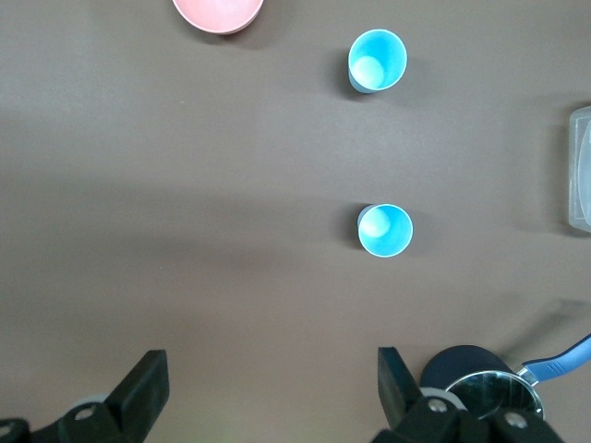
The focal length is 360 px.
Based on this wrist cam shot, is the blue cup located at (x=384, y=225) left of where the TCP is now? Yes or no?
No.

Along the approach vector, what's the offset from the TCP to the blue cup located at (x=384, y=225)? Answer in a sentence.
The axial distance from the jaws to the blue cup located at (x=384, y=225) is 16.2 in.

